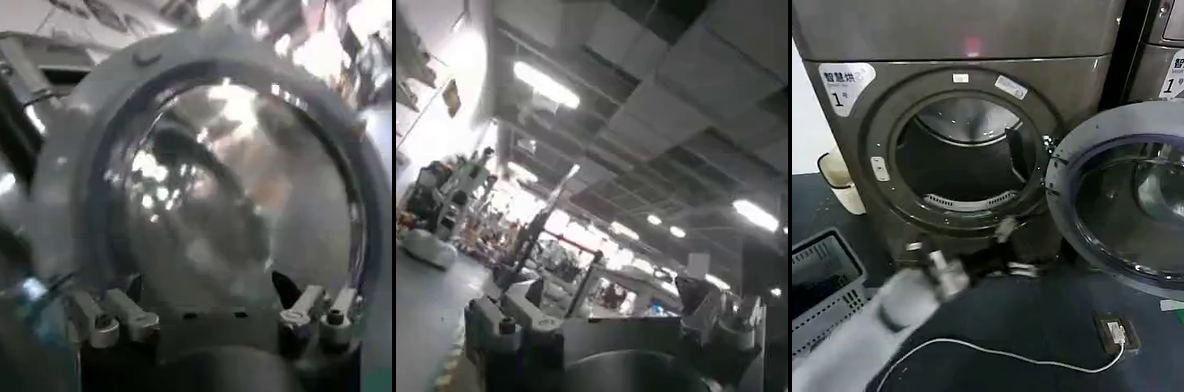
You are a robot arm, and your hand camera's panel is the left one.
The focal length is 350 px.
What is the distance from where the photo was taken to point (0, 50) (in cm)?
59.2

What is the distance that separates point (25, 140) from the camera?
1.921ft

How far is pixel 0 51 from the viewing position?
0.59 meters

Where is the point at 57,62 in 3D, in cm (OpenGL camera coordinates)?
(-25.8, 24.9, -65.3)

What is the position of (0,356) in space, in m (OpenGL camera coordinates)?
(-0.193, -0.158, -0.342)

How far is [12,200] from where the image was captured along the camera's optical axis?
1.500 ft

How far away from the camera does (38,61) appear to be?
0.63 m

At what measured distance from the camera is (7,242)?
39.5cm

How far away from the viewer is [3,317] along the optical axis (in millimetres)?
350

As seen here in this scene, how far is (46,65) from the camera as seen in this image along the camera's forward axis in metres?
0.63

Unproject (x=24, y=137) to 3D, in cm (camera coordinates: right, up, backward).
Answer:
(-28.7, 9.9, -58.6)

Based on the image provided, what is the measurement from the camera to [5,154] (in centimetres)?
59.5

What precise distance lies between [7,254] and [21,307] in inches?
2.42
